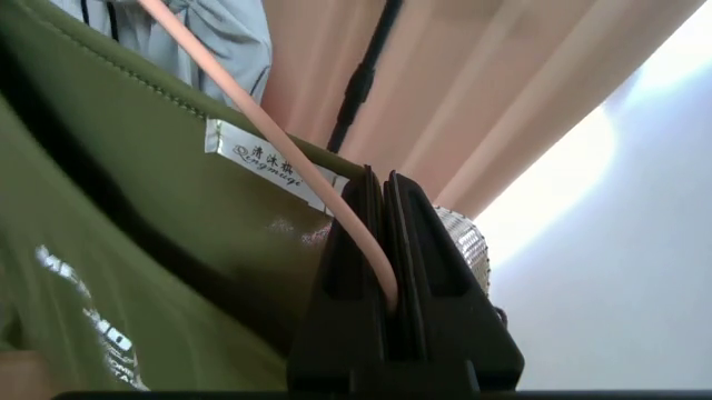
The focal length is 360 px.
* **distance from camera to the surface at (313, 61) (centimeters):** 75.8
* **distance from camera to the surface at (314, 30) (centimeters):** 70.6
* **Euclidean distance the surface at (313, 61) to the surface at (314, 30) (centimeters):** 6.7
